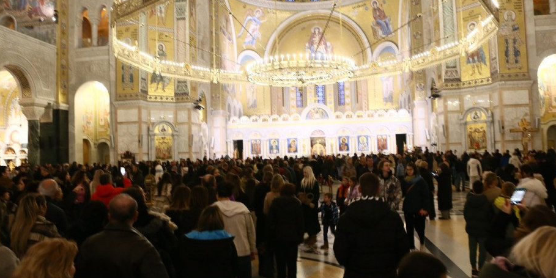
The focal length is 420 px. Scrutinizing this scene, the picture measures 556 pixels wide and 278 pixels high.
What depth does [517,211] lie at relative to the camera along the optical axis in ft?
13.2

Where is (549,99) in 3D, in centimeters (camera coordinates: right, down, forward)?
(1363, -196, 2096)

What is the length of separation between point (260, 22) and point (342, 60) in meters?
21.9

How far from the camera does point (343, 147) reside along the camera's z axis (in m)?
30.5

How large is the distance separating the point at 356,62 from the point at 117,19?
32.6 metres

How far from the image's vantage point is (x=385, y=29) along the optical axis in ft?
119

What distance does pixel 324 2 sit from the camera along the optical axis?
124ft

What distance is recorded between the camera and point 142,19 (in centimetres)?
2179

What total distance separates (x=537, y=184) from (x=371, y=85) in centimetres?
3322

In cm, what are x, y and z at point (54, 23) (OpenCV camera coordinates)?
(-1093, -566, 2037)

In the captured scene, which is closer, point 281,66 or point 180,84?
point 281,66

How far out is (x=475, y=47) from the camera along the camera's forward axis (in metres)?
13.6

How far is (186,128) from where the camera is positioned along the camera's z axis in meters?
22.8

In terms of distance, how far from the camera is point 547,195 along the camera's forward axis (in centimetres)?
574

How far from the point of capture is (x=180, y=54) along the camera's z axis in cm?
2272

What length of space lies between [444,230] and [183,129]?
16745 millimetres

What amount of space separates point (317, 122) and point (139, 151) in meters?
14.0

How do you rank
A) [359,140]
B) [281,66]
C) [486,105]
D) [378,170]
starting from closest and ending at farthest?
1. [378,170]
2. [281,66]
3. [486,105]
4. [359,140]

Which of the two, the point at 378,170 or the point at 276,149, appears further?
the point at 276,149

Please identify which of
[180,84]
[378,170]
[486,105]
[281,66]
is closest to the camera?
[378,170]

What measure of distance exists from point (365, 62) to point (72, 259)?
123 feet

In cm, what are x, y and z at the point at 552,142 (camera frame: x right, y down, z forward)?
(1381, 19, 2105)
